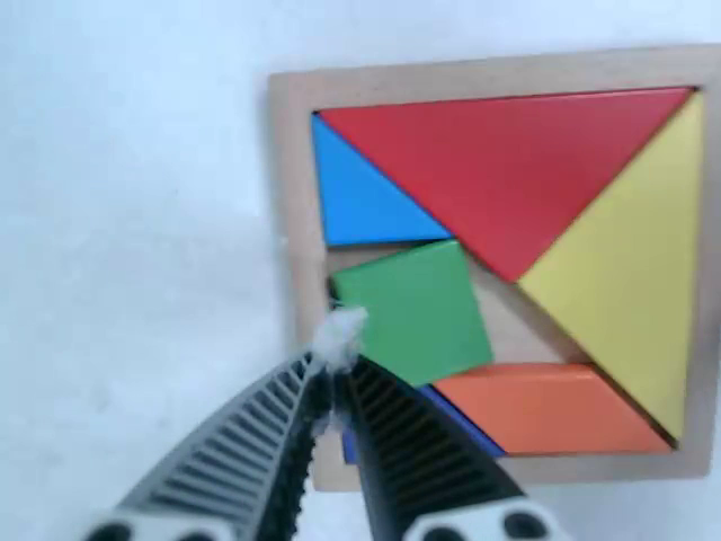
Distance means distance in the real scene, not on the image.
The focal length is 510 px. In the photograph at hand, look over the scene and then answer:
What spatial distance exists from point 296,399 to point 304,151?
0.07m

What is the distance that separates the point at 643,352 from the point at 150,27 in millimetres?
164

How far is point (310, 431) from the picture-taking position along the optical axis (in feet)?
0.36

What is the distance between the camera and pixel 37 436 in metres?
0.16

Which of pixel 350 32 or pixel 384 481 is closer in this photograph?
pixel 384 481

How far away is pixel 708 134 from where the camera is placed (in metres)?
0.14

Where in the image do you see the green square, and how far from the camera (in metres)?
(419, 313), 0.143 metres

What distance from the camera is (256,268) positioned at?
15.0 centimetres

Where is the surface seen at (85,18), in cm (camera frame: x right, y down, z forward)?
(-7.4, -6.7, 13.6)

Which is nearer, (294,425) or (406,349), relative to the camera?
(294,425)

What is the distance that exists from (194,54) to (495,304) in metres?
0.11

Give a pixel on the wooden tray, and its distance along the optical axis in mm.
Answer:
(291, 225), 145 mm

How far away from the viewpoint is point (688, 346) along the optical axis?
147mm

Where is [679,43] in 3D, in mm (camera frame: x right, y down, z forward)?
(86, -61, 136)

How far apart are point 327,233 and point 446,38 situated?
0.201 feet

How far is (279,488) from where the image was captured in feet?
0.29

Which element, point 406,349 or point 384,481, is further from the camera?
point 406,349

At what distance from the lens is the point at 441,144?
13.6cm

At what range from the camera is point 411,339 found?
14.5 cm
